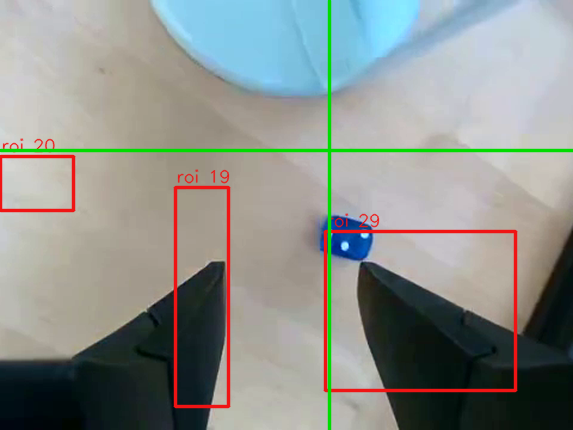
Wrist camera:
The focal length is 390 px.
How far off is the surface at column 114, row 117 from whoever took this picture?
12.2 cm
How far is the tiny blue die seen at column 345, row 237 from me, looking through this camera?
13.7 cm
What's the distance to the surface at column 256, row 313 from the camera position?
13.7 cm
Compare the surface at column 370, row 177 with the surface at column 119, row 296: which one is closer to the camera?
the surface at column 119, row 296
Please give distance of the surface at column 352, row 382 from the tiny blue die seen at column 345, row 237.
5.7 cm
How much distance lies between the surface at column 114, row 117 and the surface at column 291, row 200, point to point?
6.6 cm
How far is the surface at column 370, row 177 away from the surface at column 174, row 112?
7.5 cm
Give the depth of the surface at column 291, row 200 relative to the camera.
14.0 cm
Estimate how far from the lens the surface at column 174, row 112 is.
12.8 cm
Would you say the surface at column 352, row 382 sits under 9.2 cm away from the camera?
no
